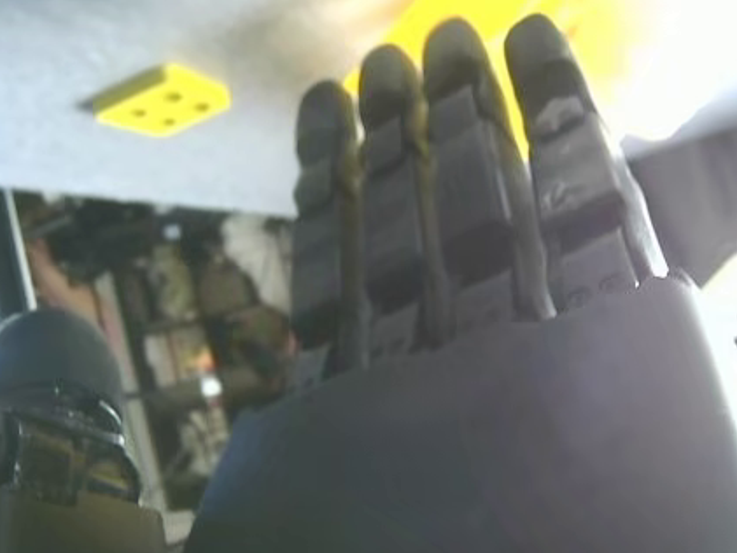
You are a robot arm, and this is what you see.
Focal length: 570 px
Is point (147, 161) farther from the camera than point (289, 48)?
Yes

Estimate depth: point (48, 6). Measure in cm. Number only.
16.4

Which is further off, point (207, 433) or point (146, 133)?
point (207, 433)

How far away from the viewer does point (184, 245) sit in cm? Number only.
90.6

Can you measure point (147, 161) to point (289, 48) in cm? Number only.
10.7

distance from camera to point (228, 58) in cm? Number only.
21.9

